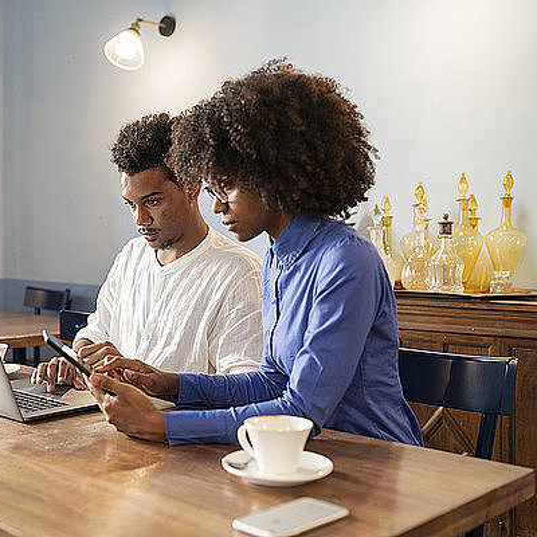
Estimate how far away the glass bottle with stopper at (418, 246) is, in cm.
293.8
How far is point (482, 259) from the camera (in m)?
2.87
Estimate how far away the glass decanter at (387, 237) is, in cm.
310.5
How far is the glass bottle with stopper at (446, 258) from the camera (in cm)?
281.8
